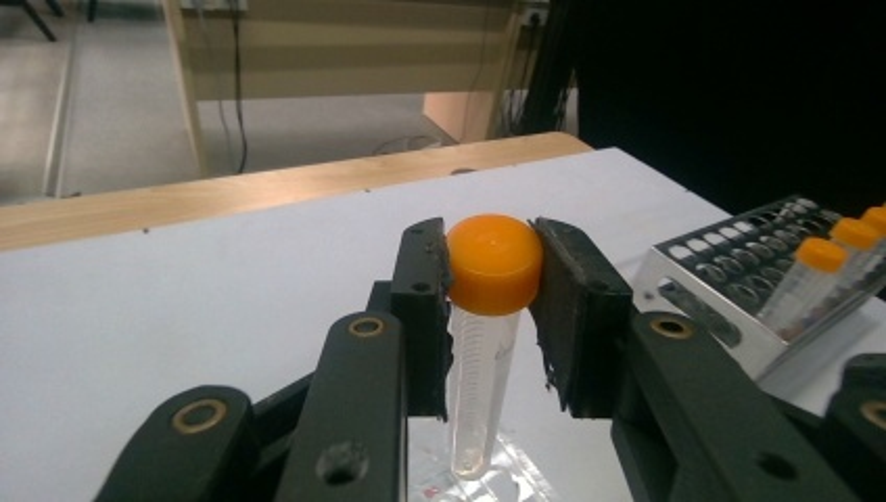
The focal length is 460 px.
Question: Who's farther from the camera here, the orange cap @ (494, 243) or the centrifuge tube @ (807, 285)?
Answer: The centrifuge tube is further away.

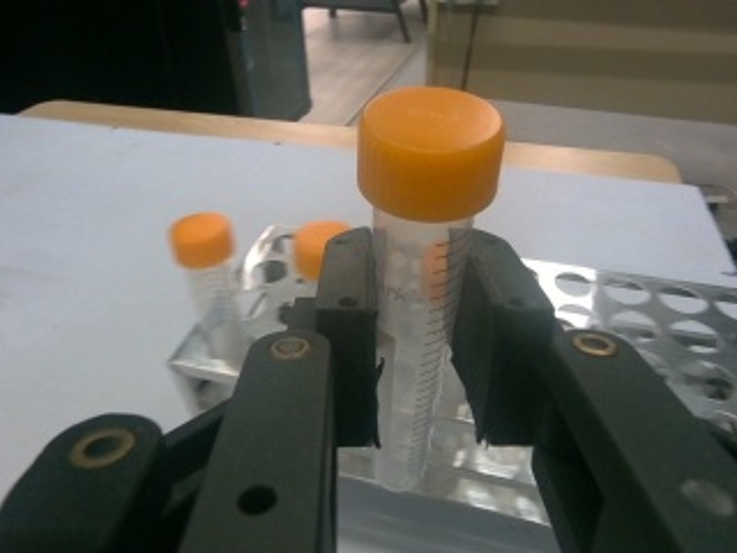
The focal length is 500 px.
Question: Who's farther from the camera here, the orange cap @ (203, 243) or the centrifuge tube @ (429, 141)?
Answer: The orange cap is further away.

